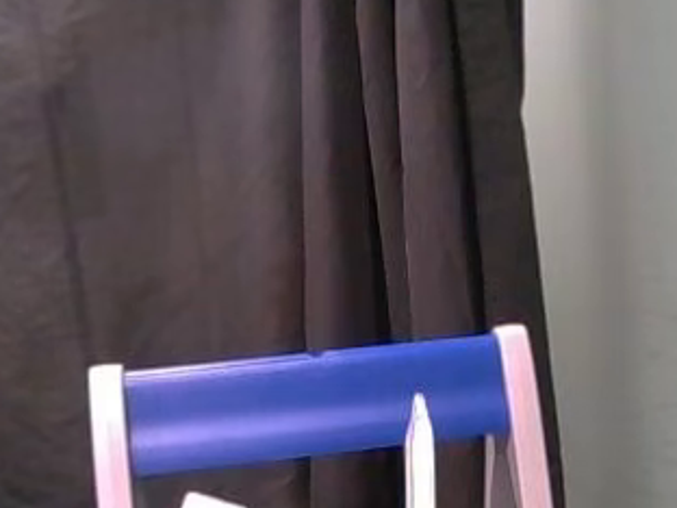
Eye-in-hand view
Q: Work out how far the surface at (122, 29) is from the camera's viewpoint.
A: Roughly 1241 mm.
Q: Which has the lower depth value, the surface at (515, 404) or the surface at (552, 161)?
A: The nearer one is the surface at (515, 404).
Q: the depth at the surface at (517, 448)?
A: That's 570 mm.
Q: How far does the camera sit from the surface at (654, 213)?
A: I'd estimate 1099 mm.
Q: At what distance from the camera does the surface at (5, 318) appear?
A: 1266 mm.
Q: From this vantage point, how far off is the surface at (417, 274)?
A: It's roughly 936 mm from the lens.
